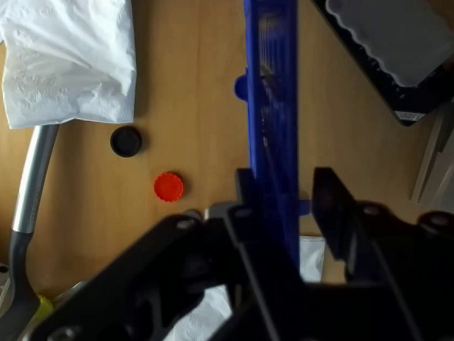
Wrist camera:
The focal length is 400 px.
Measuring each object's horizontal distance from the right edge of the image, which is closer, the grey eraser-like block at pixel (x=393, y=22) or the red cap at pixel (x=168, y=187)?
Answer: the grey eraser-like block
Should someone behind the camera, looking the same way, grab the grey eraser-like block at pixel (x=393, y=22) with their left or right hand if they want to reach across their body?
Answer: left
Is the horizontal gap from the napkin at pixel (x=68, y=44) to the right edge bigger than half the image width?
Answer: yes
